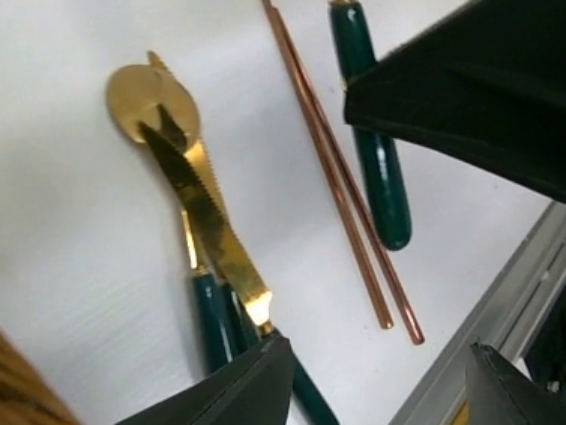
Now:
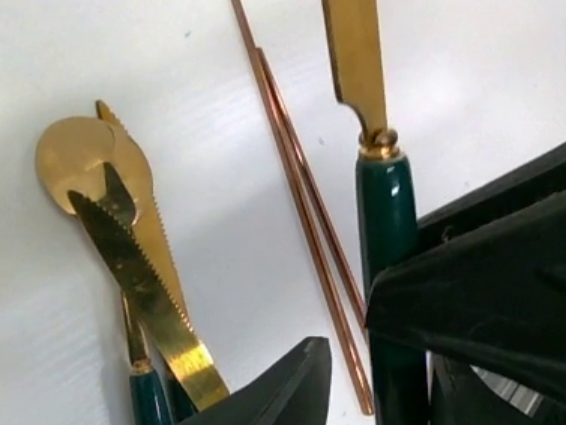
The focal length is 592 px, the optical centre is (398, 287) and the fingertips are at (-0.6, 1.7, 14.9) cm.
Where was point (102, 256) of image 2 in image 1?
[166, 176]
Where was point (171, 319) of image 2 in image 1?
[222, 232]
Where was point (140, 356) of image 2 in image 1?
[198, 262]
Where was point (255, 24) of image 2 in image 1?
out of view
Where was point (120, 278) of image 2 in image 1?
[180, 195]
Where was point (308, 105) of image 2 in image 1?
[319, 57]
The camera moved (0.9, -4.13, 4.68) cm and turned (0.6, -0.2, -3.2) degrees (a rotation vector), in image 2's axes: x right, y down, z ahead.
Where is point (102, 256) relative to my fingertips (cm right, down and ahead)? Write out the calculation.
In image 1: (166, 176)
Lens distortion: small
With the camera's turn undone = (166, 176) rotated by (-0.6, 0.2, 3.2) degrees = (175, 170)
Parallax in y = 170 - 256 = -86 px
Pixels from centre = 170 - 287 = -117 px
Depth = (focal length * move down - pixels from centre * move ahead) / parallax = (592 * (-4.13) - (-117) * 4.68) / (-86) = (-2444.96 - (-547.56)) / (-86) = -1897.4 / (-86) = 22.1 cm
Right of the camera = (x - centre x) * depth / focal length = (102 - 398) * 22.1 / 592 = -11.1 cm
Down from the camera = (y - centre y) * depth / focal length = (256 - 287) * 22.1 / 592 = -1.2 cm
From the fingertips = (right, down, depth) - fingertips = (-11.1, -1.2, 22.1) - (-0.6, 1.7, 14.9) = (-10.5, -2.9, 7.2) cm
Is that point where the fingertips would close? no
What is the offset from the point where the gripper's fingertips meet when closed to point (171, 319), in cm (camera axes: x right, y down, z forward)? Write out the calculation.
In image 1: (222, 232)
Lens distortion: small
With the camera's turn undone = (222, 232) rotated by (-0.6, 0.2, 3.2) degrees = (228, 229)
Parallax in y = 229 - 319 = -90 px
Pixels from centre = 229 - 287 = -58 px
Depth = (focal length * move down - pixels from centre * move ahead) / parallax = (592 * (-4.13) - (-58) * 4.68) / (-90) = (-2444.96 - (-271.44)) / (-90) = -2173.52 / (-90) = 24.2 cm
Right of the camera = (x - centre x) * depth / focal length = (171 - 398) * 24.2 / 592 = -9.3 cm
Down from the camera = (y - centre y) * depth / focal length = (319 - 287) * 24.2 / 592 = 1.3 cm
From the fingertips = (right, down, depth) - fingertips = (-9.3, 1.3, 24.2) - (-0.6, 1.7, 14.9) = (-8.7, -0.4, 9.3) cm
Is that point where the fingertips would close? no
